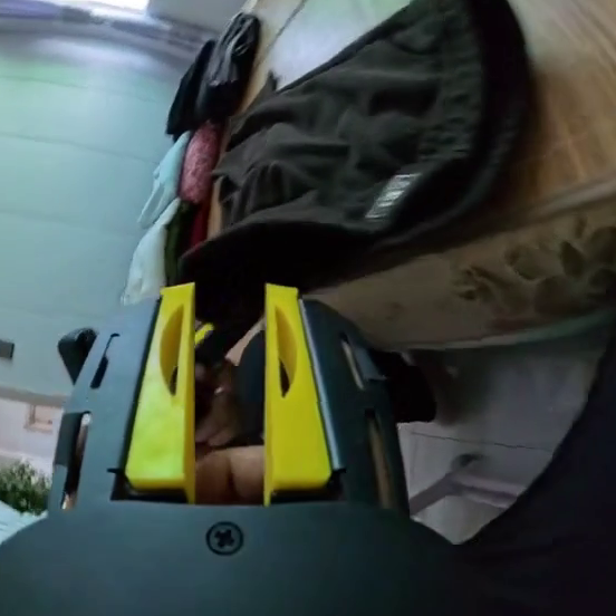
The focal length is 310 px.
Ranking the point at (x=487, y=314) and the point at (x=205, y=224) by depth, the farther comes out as the point at (x=205, y=224).
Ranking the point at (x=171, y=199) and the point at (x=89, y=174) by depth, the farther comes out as the point at (x=89, y=174).
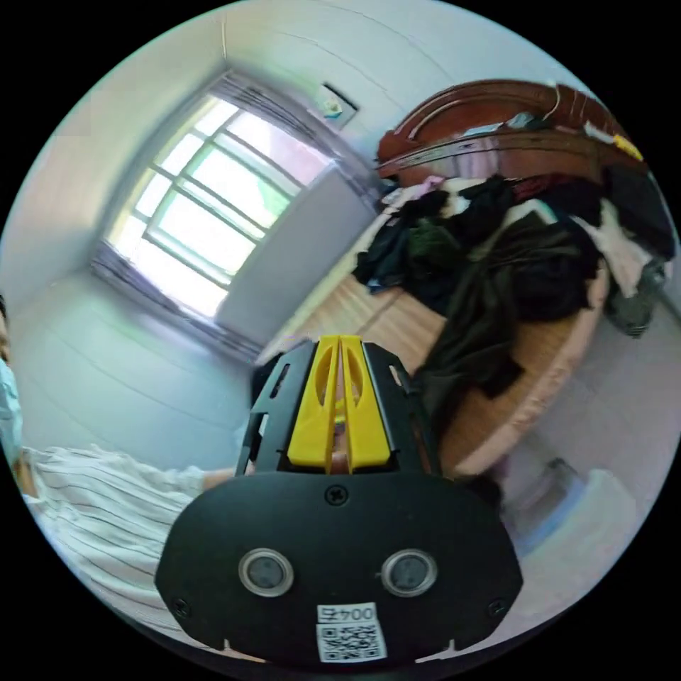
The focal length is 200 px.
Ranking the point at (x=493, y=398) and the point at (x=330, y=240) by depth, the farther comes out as the point at (x=330, y=240).
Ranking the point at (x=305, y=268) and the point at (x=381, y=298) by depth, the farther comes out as the point at (x=305, y=268).
